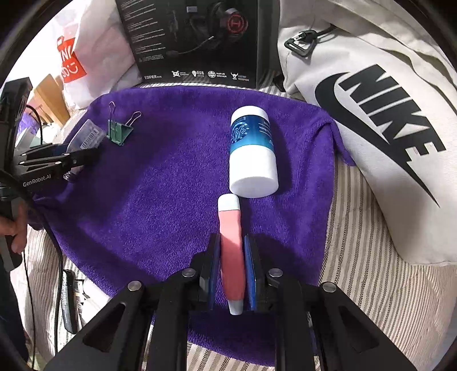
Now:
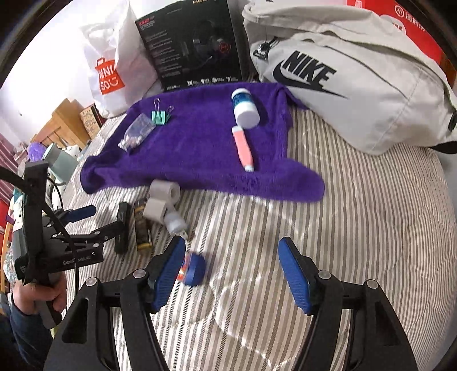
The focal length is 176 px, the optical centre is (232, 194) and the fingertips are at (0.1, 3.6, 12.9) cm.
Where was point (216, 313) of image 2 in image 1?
out of view
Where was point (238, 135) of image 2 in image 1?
[228, 223]
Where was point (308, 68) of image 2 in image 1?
[394, 111]
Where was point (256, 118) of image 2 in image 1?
[270, 185]
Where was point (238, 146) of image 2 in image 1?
[224, 248]
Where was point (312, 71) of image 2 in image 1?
[402, 123]
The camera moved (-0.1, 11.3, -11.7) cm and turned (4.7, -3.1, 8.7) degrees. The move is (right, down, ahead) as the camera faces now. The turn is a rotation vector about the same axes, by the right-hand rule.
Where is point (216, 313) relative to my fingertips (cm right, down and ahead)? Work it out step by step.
Match in image 1: out of view, so can't triangulate
Depth ≈ 15.2 cm
Right of the camera ≈ -1.6 cm
Down from the camera ≈ 12.3 cm
Offset = (right, down, depth) − fingertips = (-1.6, 12.3, 15.2) − (0.1, 3.6, 12.9) = (-1.7, 8.7, 2.3) cm
Between the fingers? no
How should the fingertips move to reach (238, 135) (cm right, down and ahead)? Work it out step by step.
Match in image 1: (228, 223)
Lens distortion: small
Corrected for the turn = (228, 223) rotated by (-4.7, 3.1, -8.7) degrees = (243, 238)
Shift in y = 238 − 135 = 103 px
Pixels from centre = 238 − 194 = 44 px
Depth = (focal length × move down − pixels from centre × move ahead) ÷ shift = (176 × 11.3 − 44 × (-11.7)) ÷ 103 = (1988.8 − (-514.8)) ÷ 103 = 2503.6 ÷ 103 = 24.3 cm
Right of the camera ≈ 0.9 cm
Down from the camera ≈ -8.4 cm
Offset = (right, down, depth) − fingertips = (0.9, -8.4, 24.3) − (0.1, 3.6, 12.9) = (0.8, -12.0, 11.4) cm
Between the fingers? no
